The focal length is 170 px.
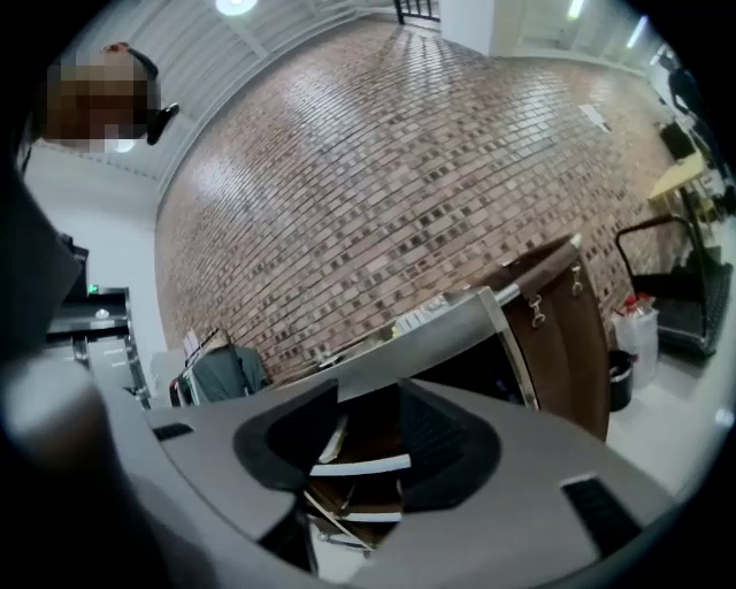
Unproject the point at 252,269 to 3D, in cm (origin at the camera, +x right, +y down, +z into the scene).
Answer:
(-80.6, -14.4, 107.7)

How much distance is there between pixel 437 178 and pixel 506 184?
367 mm

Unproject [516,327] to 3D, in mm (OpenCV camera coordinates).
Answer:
(276, 68, 258)

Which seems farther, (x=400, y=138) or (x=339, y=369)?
(x=400, y=138)

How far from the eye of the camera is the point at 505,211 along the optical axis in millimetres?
669

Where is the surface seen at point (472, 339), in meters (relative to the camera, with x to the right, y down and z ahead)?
(0.183, 0.087, 0.271)

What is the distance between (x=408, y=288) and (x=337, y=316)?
39.6 centimetres

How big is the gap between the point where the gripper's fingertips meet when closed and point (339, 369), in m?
0.264

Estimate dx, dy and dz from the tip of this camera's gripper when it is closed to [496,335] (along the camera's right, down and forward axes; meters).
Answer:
(0.236, 0.027, 0.156)

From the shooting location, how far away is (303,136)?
98.5 cm

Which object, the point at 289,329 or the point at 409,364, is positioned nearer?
the point at 409,364

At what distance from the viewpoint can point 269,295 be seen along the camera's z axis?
103.0 centimetres

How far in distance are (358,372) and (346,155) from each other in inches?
44.48

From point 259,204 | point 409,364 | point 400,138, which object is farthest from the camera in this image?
point 259,204

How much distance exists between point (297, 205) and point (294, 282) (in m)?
0.484

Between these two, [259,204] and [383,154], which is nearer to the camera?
[383,154]

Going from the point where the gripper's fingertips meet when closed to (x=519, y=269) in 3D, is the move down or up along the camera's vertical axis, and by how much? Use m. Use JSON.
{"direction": "up", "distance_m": 0.131}

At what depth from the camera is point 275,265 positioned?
1.016m

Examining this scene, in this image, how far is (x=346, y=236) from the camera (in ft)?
2.900

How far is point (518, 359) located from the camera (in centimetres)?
24.1

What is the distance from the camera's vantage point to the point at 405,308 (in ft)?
2.638

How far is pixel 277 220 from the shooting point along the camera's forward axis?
1.016 m

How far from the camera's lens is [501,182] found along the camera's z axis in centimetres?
66.5

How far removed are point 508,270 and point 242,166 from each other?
6.878 feet

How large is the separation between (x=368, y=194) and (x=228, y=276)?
1227 mm

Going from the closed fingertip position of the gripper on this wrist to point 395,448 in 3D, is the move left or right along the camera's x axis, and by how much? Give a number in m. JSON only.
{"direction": "right", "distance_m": 0.086}

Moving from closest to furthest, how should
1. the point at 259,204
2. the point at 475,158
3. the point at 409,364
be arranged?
the point at 409,364 < the point at 475,158 < the point at 259,204
